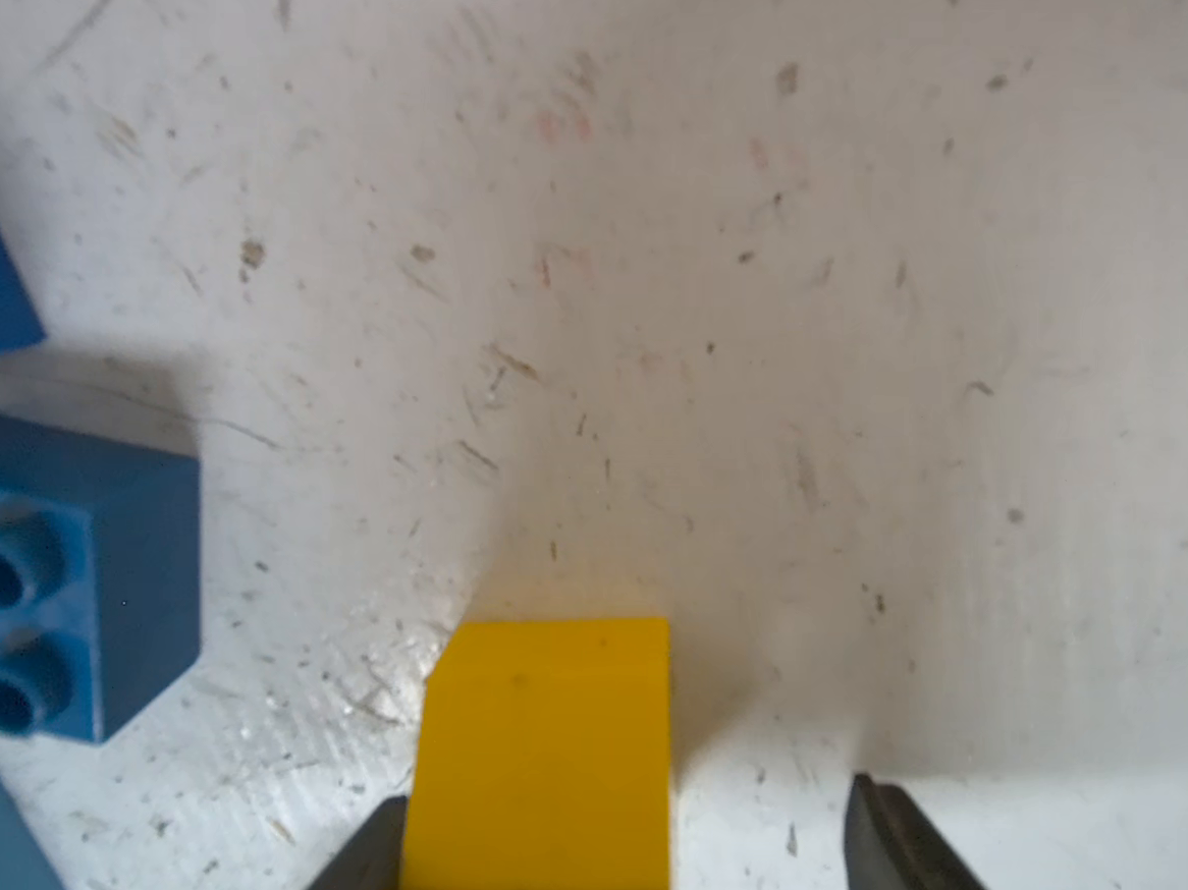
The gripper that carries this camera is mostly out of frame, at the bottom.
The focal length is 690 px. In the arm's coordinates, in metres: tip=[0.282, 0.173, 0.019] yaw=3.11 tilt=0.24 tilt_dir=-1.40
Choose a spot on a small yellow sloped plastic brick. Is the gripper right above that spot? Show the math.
Small yellow sloped plastic brick: at (546, 804)
Where the gripper would land: (635, 838)
Error right in the picture: about -0.010 m
Error up in the picture: about 0.019 m
Picture right, in the arm's axes = (cos(yaw), sin(yaw)) = (cos(3.11), sin(3.11)) = (-1.000, 0.032)
Picture up, in the arm's axes = (-sin(yaw), cos(yaw)) = (-0.032, -1.000)
Move = error right * picture right + error up * picture up = -0.010 * (-1.000, 0.032) + 0.019 * (-0.032, -1.000) = (0.009, -0.019) m
Target = tip + move = (0.282, 0.173) + (0.009, -0.019) = (0.291, 0.154) m
Length of the move = sqrt(0.009^2 + (-0.019)^2) = 0.021 m
Lined up (within 0.02 m)? 0.021 >= 0.02, so no
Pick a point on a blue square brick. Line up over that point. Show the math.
Blue square brick: at (16, 580)
Where the gripper would land: (635, 838)
Error right in the picture: about -0.075 m
Error up in the picture: about 0.038 m
Picture right, in the arm's axes = (cos(yaw), sin(yaw)) = (cos(3.11), sin(3.11)) = (-1.000, 0.032)
Picture up, in the arm's axes = (-sin(yaw), cos(yaw)) = (-0.032, -1.000)
Move = error right * picture right + error up * picture up = -0.075 * (-1.000, 0.032) + 0.038 * (-0.032, -1.000) = (0.074, -0.040) m
Target = tip + move = (0.282, 0.173) + (0.074, -0.040) = (0.356, 0.133) m
Length of the move = sqrt(0.074^2 + (-0.040)^2) = 0.084 m
Lined up to begin with (within 0.02 m)? 0.084 >= 0.02, so no
